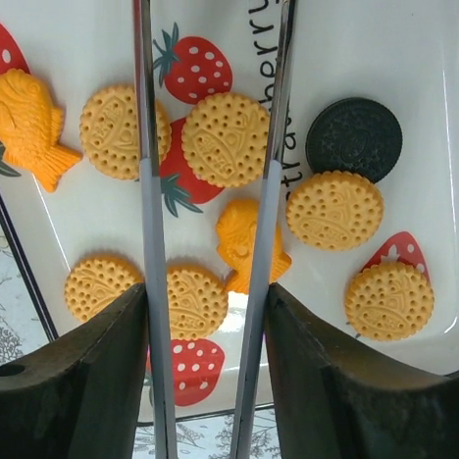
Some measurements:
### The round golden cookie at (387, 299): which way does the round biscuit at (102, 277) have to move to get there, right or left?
right

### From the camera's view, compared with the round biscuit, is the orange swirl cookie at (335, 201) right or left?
right

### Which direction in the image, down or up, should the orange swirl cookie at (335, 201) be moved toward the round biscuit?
down

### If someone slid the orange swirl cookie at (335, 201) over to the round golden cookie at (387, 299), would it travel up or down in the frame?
down

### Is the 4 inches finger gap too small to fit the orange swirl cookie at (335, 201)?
no

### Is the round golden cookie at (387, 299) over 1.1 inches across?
yes

